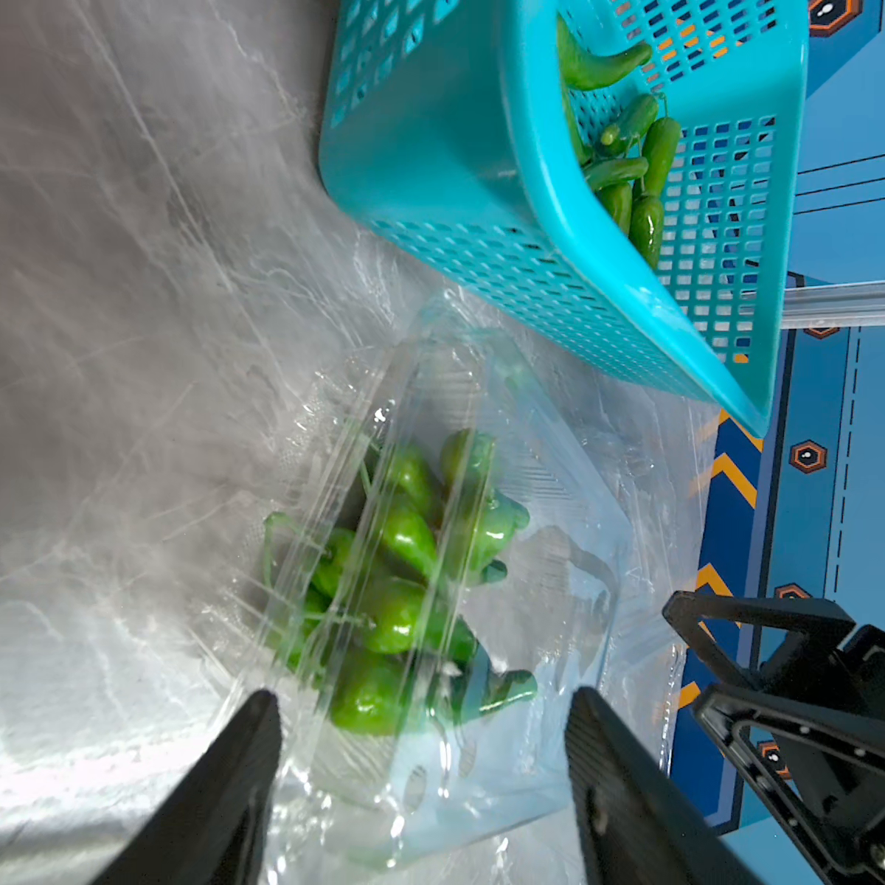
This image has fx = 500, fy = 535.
- Estimate how much forward motion is left before the fingertips draw level with the teal basket at pixel column 427, row 153. I need it in cm. Digits only.
= 7.2
- Operator question: how far should I jog the arm left/right and up/down to center on the teal basket at pixel column 427, row 153, in cm? Digits only. Positive means left and up.
= [0.1, 9.1]
